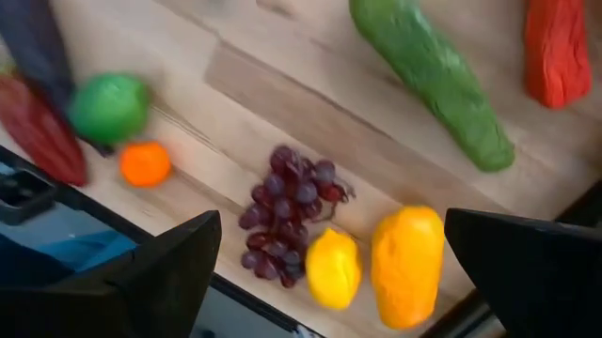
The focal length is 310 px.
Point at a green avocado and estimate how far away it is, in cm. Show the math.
Pixel: (111, 101)
Edges: (109, 73), (109, 144)
Span in pixels = 144 - 73 = 71 px
Actual span: about 5.8 cm
Depth = focal length * actual span / span in pixels = 310 * 5.8 / 71 = 25.3 cm
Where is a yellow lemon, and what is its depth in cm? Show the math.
Pixel: (333, 263)
Edges: (333, 230), (333, 308)
Span in pixels = 308 - 230 = 78 px
Actual span: about 6.6 cm
Depth = focal length * actual span / span in pixels = 310 * 6.6 / 78 = 26.2 cm
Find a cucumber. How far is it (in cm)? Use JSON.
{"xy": [425, 60], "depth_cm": 19.1}
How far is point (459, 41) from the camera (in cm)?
21.6
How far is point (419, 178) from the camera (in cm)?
25.6
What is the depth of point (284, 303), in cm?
33.4
